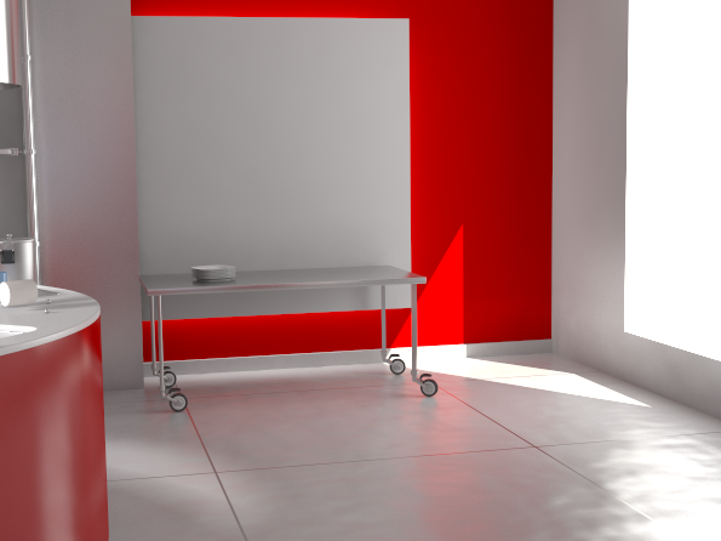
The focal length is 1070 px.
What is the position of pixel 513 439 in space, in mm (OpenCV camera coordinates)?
(730, 811, 5192)

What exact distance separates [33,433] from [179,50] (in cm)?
383

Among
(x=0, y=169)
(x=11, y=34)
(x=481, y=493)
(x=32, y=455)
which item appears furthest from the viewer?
(x=0, y=169)

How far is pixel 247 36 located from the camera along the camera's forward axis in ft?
21.0

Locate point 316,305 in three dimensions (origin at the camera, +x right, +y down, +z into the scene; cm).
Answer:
(-27, 22, 669)

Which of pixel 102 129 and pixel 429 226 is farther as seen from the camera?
pixel 429 226

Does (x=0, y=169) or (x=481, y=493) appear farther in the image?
(x=0, y=169)

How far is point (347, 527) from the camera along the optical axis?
3.98 meters

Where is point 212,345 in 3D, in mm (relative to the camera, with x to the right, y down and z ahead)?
(-947, 477, 6844)

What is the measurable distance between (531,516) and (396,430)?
54.2 inches

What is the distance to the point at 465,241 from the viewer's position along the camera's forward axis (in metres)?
7.22

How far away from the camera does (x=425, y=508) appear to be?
13.7 feet

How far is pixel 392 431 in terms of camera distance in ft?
17.6

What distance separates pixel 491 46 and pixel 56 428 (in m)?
4.85

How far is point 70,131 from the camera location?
6.13 metres

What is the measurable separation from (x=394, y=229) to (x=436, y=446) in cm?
202

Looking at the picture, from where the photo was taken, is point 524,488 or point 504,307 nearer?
point 524,488

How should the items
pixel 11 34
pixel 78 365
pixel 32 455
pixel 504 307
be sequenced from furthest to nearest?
pixel 504 307 > pixel 11 34 > pixel 78 365 > pixel 32 455

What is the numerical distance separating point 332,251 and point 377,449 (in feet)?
6.30

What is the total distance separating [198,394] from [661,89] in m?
3.24

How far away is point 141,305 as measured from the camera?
6337mm

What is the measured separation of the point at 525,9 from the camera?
7164 millimetres

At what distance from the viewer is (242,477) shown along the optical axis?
4607 millimetres
